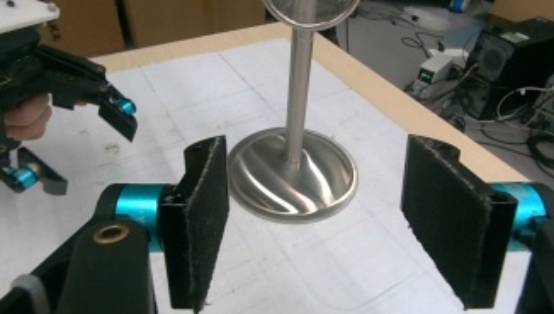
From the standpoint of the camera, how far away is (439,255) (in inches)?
3.36

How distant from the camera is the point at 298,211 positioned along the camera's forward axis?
367 millimetres

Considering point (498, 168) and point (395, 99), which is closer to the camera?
point (498, 168)

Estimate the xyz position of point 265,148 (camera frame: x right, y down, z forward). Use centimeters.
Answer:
(-1.3, -1.0, 42.9)

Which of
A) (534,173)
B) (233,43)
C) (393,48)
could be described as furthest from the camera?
(393,48)

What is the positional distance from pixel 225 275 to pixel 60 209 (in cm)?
18.1

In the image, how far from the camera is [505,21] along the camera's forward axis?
243.7 cm

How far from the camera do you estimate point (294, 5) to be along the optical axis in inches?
11.38

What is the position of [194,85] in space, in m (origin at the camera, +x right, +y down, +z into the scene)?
(-0.121, -0.105, 0.541)

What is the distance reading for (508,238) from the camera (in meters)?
0.069

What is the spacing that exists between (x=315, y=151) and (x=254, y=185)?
0.085 metres

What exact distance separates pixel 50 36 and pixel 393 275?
195.5cm

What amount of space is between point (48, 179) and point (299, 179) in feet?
0.751

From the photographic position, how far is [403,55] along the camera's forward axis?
216.2 cm

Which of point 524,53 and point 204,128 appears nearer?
point 204,128

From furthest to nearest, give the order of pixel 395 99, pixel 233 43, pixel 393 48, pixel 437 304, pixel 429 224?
pixel 393 48 > pixel 233 43 > pixel 395 99 > pixel 437 304 > pixel 429 224

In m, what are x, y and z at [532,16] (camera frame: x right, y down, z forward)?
(1.593, -0.879, 2.263)

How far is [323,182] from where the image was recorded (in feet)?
1.296

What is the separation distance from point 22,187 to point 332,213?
26.0 cm

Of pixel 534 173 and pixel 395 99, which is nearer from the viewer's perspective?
pixel 395 99

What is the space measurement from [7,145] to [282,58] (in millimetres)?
438

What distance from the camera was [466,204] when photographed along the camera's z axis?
0.241ft

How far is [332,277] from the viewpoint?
320 mm
